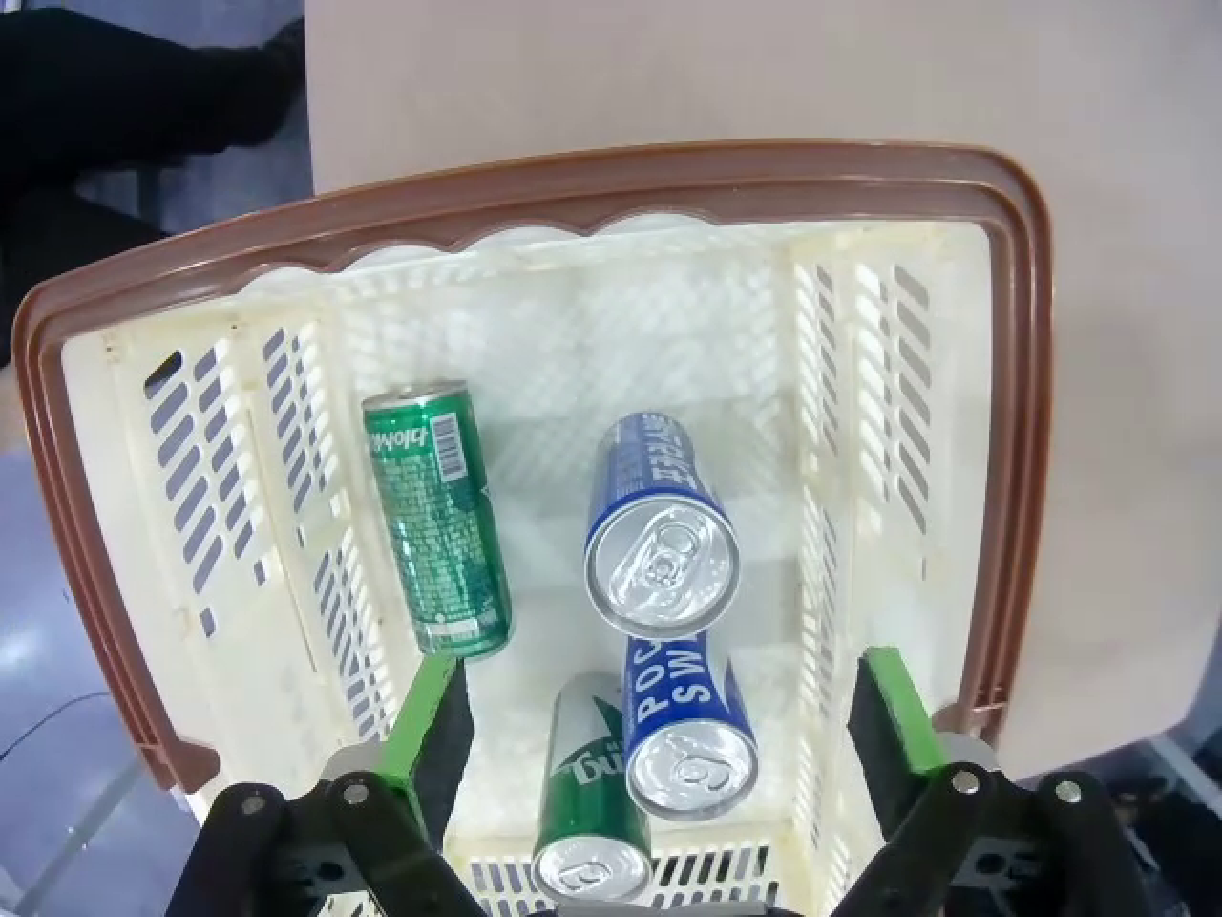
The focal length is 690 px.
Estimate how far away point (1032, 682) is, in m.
0.389
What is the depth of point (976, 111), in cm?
29.4
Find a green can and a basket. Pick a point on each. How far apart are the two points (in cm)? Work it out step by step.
Green can: pixel (422, 430), depth ≈ 29.1 cm
Basket: pixel (829, 306), depth ≈ 26.3 cm
Difference across the image ≈ 17.5 cm
Depth difference = 29.1 − 26.3 = 2.8 cm
Straight-line distance = √(difference across the image² + depth difference²) = √(17.5² + 2.8²) = 17.7 cm
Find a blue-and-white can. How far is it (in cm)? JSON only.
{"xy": [690, 740], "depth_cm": 24.1}
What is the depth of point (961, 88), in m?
0.291
